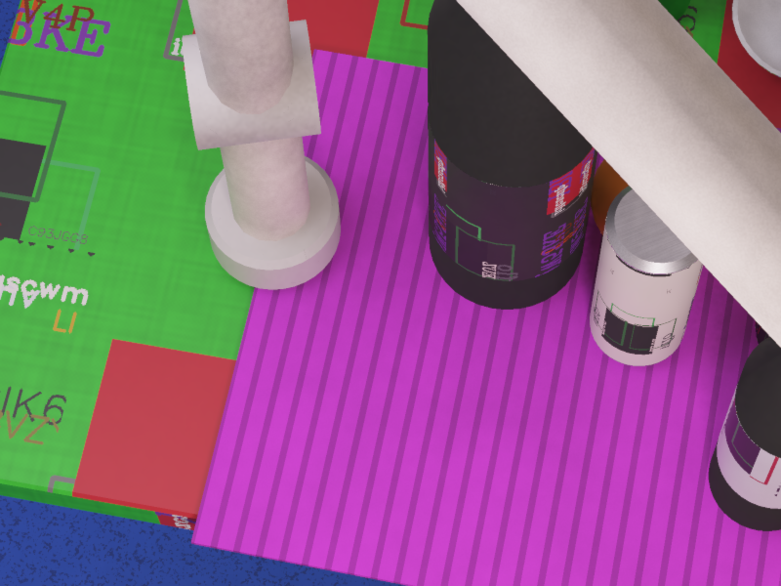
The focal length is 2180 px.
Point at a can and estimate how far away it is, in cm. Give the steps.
Pixel: (641, 285)
Endpoints: (597, 270), (696, 286)
Size in the image = √((696 − 597)² + (286 − 270)²) = 100 px
Actual size ≈ 5.2 cm
Distance from the camera = focal length × actual size / size in the image = 2180 × 5.2 / 100 = 113.4 cm
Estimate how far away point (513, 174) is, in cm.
106.7
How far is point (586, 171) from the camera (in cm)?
110.6
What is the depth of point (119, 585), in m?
2.079
